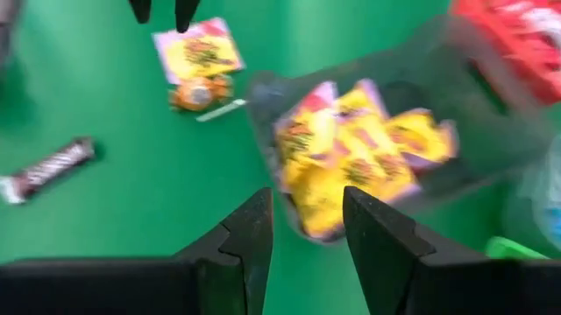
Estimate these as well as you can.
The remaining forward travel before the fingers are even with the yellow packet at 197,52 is 24.2 centimetres.
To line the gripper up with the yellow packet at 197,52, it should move 10.2 centimetres left and 5.2 centimetres up.
